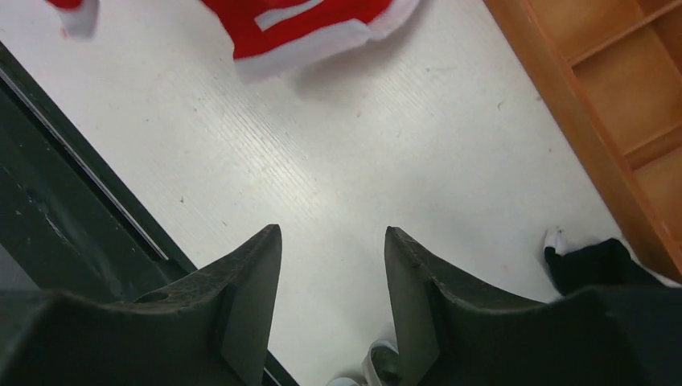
> Determine the distance from the surface at <269, 146> to the surface at <212, 149>.
approximately 0.057 m
> Tell me the distance from the viewpoint to the surface at <318, 219>.
approximately 0.325 m
> Depth reading at the surface at <186, 100>?
approximately 0.335 m
> Next, the distance between the surface at <157, 252> and the surface at <186, 100>.
approximately 0.162 m
> What is the depth value of the surface at <157, 252>?
approximately 0.367 m
